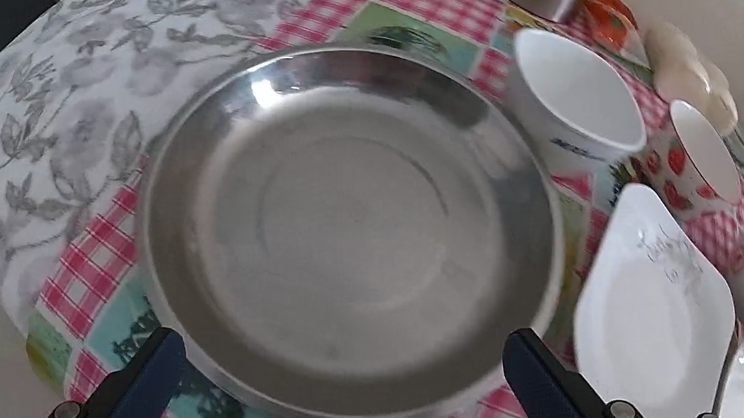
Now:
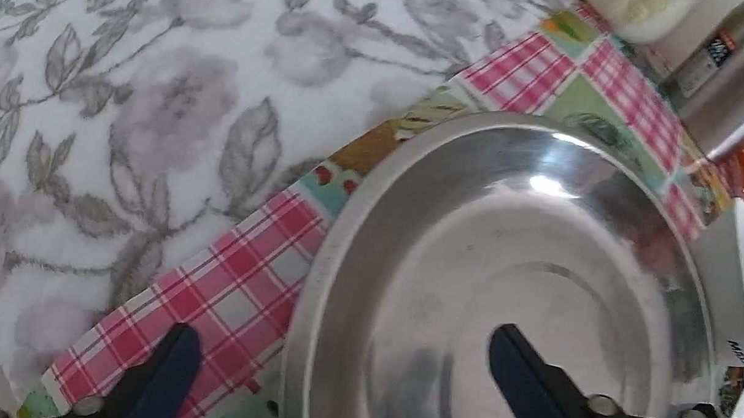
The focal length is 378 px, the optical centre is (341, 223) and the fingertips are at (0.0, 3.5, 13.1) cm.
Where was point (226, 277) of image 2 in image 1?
[123, 210]
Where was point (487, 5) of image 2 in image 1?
out of view
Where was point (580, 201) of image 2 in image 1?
[359, 89]
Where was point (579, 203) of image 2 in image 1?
[359, 90]
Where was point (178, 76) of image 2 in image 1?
[80, 119]
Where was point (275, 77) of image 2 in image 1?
[134, 97]
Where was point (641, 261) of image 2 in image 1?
[438, 112]
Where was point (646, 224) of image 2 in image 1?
[422, 83]
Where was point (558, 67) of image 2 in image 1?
[348, 5]
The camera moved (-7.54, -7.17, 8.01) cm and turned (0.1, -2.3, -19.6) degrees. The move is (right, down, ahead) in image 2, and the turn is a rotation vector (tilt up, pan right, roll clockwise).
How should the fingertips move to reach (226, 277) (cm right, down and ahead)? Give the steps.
Same point in image 1: (123, 210)
Lens distortion: too large to triangulate
Depth ≈ 13.2 cm
Right of the camera ≈ -4.2 cm
Down from the camera ≈ 2.0 cm
From the fingertips = (right, down, depth) − fingertips = (-4.2, 2.0, 13.2) − (0.0, 3.5, 13.1) = (-4.2, -1.5, 0.1) cm
Would closing now pinch that exact spot? maybe
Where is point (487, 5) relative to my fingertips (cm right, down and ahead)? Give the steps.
Same point in image 1: out of view, so can't triangulate
Depth ≈ 24.9 cm
Right of the camera ≈ 11.6 cm
Down from the camera ≈ -17.5 cm
From the fingertips = (right, down, depth) − fingertips = (11.6, -17.5, 24.9) − (0.0, 3.5, 13.1) = (11.6, -21.0, 11.8) cm
Would closing now pinch that exact spot? no
